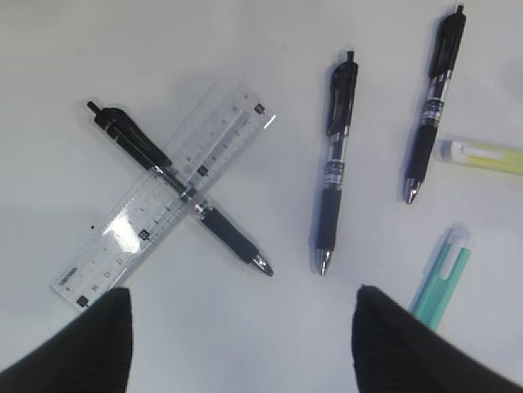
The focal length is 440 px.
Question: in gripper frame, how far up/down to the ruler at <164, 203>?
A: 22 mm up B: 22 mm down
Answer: B

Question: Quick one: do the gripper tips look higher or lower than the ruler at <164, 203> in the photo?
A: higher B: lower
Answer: B

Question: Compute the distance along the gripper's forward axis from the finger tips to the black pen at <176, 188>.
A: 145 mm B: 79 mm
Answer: A

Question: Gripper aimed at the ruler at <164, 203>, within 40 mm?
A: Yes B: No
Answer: B

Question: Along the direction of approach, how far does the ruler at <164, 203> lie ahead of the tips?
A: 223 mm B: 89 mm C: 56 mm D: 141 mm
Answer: D

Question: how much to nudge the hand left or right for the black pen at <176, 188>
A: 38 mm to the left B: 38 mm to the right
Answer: A

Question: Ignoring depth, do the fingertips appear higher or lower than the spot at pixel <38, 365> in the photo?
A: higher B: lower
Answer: A

